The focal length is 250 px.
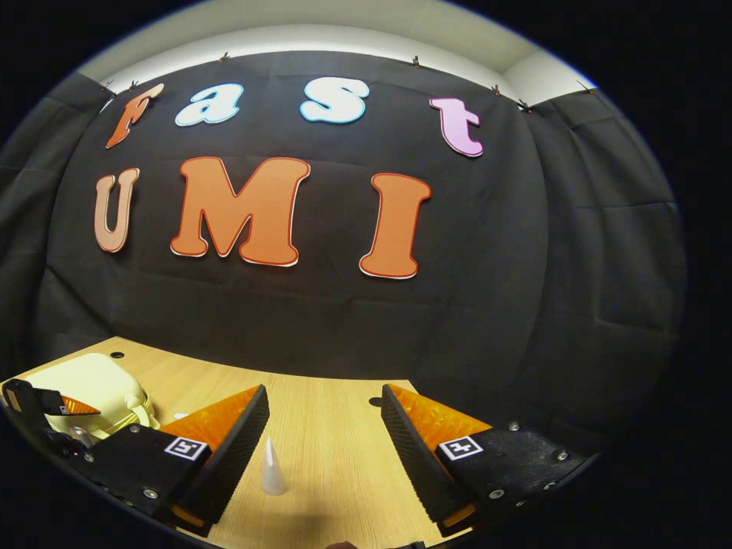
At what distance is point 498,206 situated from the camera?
67.3cm

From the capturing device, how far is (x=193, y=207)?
0.494 meters

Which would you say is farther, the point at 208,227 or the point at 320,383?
the point at 320,383

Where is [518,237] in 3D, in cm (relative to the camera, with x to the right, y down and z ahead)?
(52.4, -14.2, 70.4)

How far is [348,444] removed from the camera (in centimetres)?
40.1

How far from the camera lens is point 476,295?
28.08 inches

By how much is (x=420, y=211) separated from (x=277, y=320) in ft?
1.658

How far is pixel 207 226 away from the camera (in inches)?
20.23

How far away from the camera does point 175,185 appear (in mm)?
471

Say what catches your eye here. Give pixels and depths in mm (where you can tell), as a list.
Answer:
- table [335, 457]: 352 mm
- black cloth wall [319, 305]: 622 mm
- narrow white tube [272, 467]
- suitcase [91, 385]

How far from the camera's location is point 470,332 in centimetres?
73.8

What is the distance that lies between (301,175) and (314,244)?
7.84 inches

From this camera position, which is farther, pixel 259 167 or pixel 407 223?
pixel 407 223

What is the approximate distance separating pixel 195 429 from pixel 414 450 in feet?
0.320

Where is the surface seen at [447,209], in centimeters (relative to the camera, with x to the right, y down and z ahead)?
(23.6, -20.5, 64.3)

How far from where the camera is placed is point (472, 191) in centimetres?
65.0

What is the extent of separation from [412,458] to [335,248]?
1.819 ft
